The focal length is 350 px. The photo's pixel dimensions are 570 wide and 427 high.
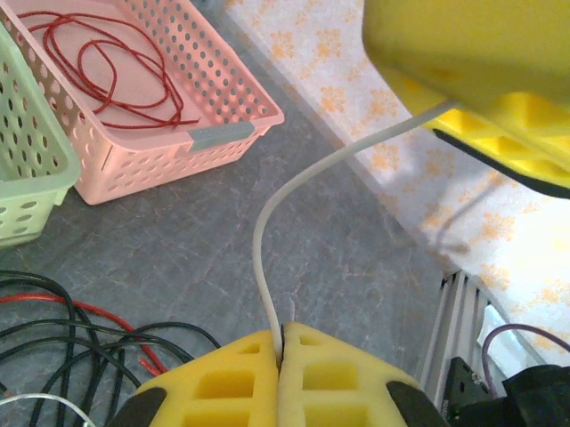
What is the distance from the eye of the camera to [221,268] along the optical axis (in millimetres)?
321

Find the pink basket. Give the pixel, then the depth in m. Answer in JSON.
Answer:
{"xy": [223, 133], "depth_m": 0.291}

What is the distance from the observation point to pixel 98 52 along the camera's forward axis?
37.9 centimetres

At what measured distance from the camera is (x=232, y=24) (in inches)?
26.76

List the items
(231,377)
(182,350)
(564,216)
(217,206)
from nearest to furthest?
(231,377), (182,350), (217,206), (564,216)

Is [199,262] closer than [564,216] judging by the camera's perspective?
Yes

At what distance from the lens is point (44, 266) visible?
23.3cm

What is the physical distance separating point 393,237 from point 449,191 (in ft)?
0.463

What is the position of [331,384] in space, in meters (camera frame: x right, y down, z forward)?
(0.011, 0.035, 0.072)

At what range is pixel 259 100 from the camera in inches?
15.21

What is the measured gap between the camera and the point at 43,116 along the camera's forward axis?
0.202 meters

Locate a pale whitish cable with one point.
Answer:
[260,233]

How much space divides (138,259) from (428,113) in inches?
10.18

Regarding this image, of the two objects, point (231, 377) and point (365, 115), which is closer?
point (231, 377)

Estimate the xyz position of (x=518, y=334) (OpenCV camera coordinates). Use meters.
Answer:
(0.423, 0.213, 0.616)

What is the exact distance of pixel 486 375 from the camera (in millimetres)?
466

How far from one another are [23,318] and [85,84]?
0.760ft

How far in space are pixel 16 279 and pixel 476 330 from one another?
1.905 feet

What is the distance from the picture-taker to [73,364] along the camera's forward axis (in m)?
0.212
